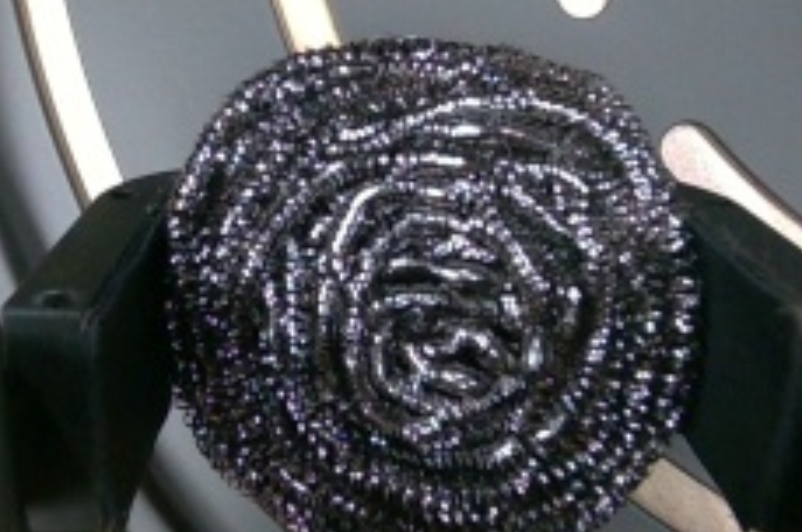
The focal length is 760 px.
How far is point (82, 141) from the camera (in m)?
0.124
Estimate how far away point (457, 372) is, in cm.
6.4
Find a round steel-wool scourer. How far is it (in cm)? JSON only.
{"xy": [432, 313], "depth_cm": 6.3}
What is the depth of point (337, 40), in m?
0.119
